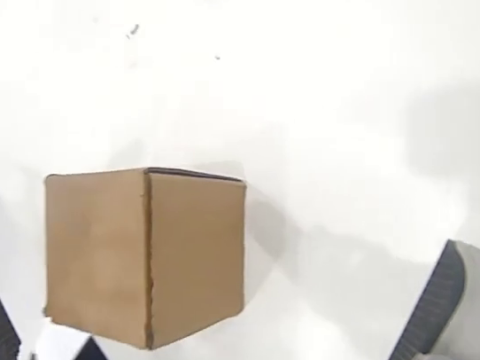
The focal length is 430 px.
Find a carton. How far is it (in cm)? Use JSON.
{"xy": [145, 257], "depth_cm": 18.6}
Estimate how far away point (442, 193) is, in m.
0.190
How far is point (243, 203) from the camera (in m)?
0.244
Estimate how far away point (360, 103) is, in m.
0.207
